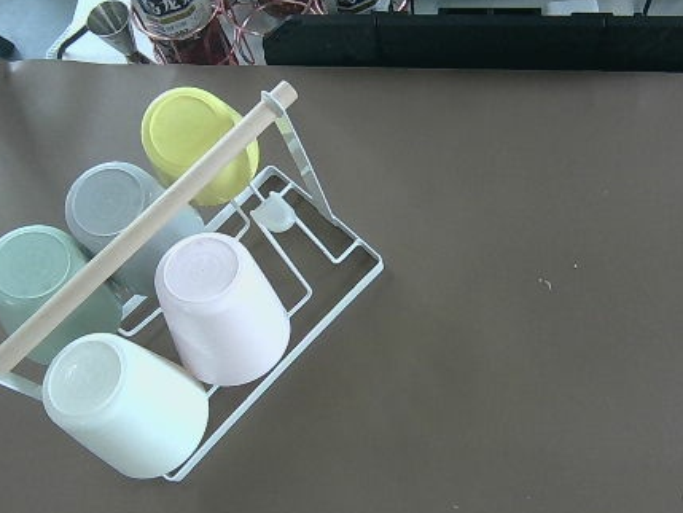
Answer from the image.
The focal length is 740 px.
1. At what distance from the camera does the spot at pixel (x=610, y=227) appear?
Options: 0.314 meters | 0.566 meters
0.566 meters
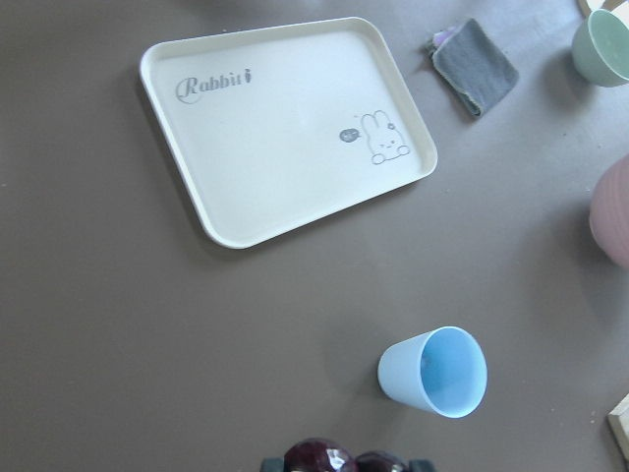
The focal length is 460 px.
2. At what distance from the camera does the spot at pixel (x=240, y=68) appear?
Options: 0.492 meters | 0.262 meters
0.492 meters
